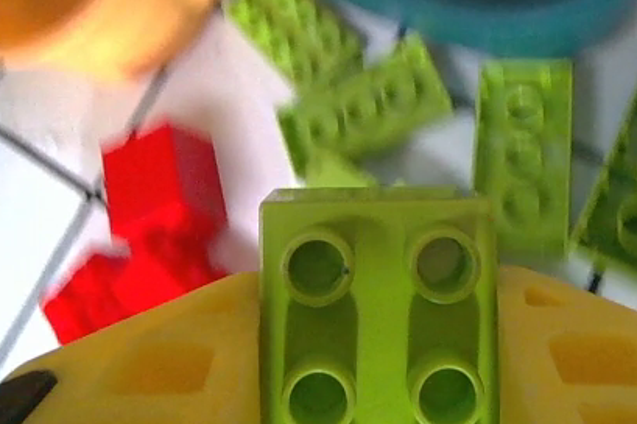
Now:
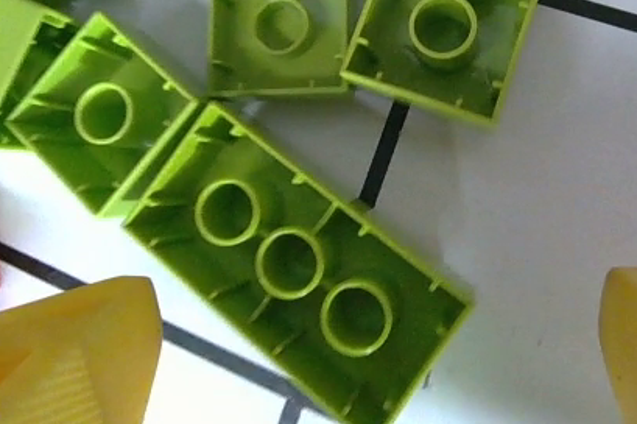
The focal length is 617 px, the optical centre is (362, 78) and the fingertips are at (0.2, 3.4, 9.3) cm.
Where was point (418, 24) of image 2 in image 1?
[624, 217]
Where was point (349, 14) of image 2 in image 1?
[570, 200]
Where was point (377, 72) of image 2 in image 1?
[594, 245]
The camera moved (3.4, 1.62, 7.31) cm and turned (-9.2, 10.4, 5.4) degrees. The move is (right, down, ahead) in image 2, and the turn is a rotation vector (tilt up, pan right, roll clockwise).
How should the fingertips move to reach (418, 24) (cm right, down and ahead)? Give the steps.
Match in image 1: (624, 217)
Lens distortion: small
With the camera's turn undone = (624, 217) rotated by (9.2, -10.4, -5.4) degrees = (503, 92)
Disparity in x = 503 - 418 = 85 px
Pixels from centre = 503 - 362 = 141 px
Depth = (focal length * move right - pixels from centre * move ahead) / disparity = (617 * 3.4 - 141 * 7.31) / 85 = (2097.8 - 1030.71) / 85 = 1067.09 / 85 = 12.6 cm
Right of the camera = (x - centre x) * depth / focal length = (418 - 362) * 12.6 / 617 = 1.1 cm
Down from the camera = (y - centre y) * depth / focal length = (24 - 78) * 12.6 / 617 = -1.1 cm
From the fingertips = (right, down, depth) - fingertips = (1.1, -1.1, 12.6) - (0.2, 3.4, 9.3) = (0.9, -4.5, 3.3) cm
Between the fingers? no
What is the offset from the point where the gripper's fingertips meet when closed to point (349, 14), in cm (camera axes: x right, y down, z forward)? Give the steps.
Match in image 1: (570, 200)
Lens distortion: small
With the camera's turn undone = (570, 200) rotated by (9.2, -10.4, -5.4) degrees = (454, 83)
Disparity in x = 454 - 349 = 105 px
Pixels from centre = 454 - 362 = 92 px
Depth = (focal length * move right - pixels from centre * move ahead) / disparity = (617 * 3.4 - 92 * 7.31) / 105 = (2097.8 - 672.52) / 105 = 1425.28 / 105 = 13.6 cm
Right of the camera = (x - centre x) * depth / focal length = (349 - 362) * 13.6 / 617 = -0.3 cm
Down from the camera = (y - centre y) * depth / focal length = (14 - 78) * 13.6 / 617 = -1.4 cm
From the fingertips = (right, down, depth) - fingertips = (-0.3, -1.4, 13.6) - (0.2, 3.4, 9.3) = (-0.5, -4.8, 4.3) cm
Between the fingers? no
